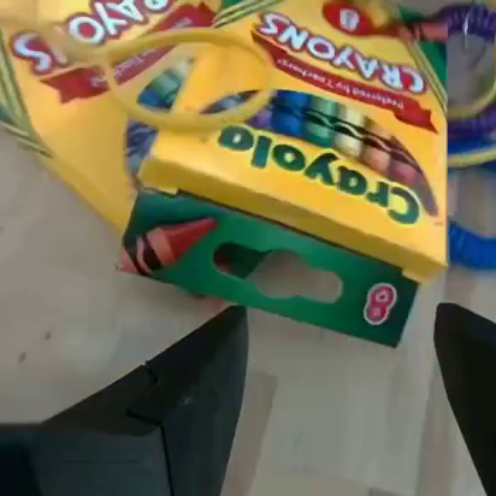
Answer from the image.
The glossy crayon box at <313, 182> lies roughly 36 mm from the fingertips.
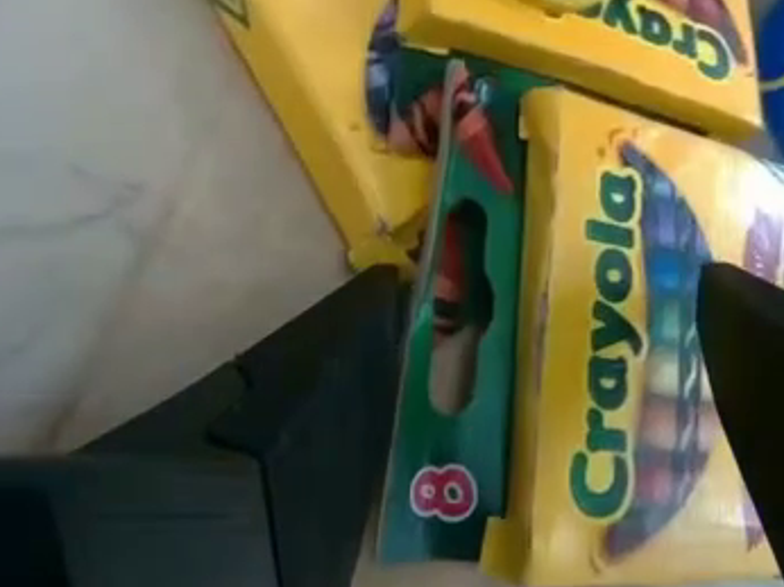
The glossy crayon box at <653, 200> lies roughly 24 mm from the fingertips.
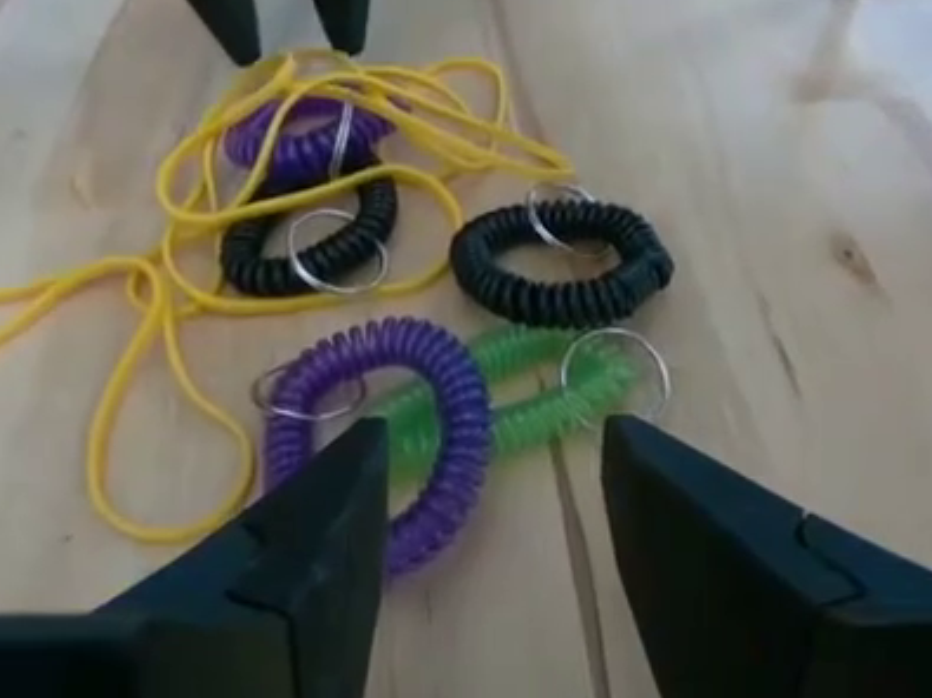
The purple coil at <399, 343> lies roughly 55 mm from the fingertips.
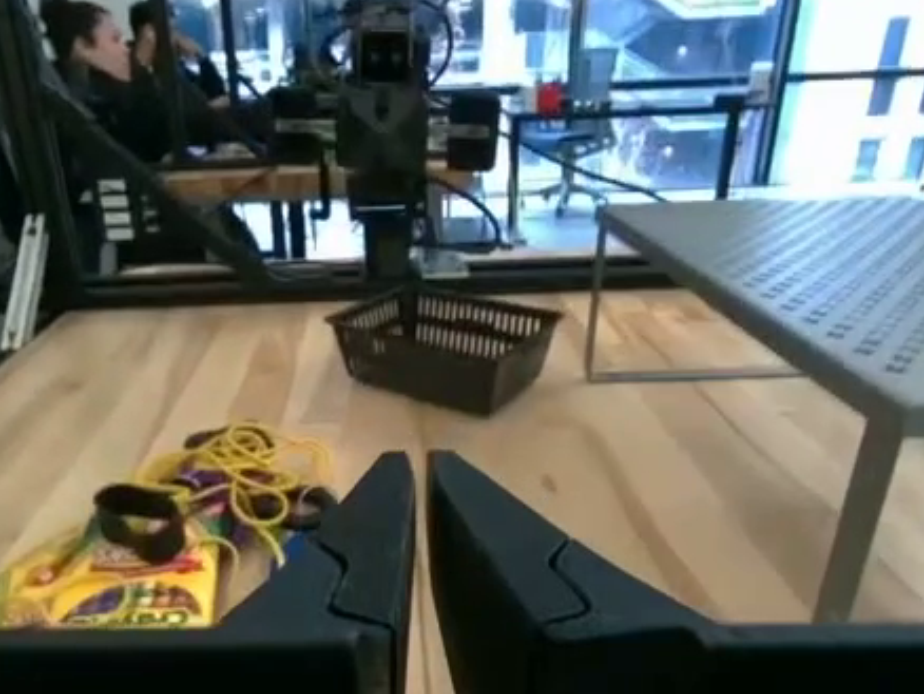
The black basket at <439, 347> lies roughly 390 mm from the fingertips.
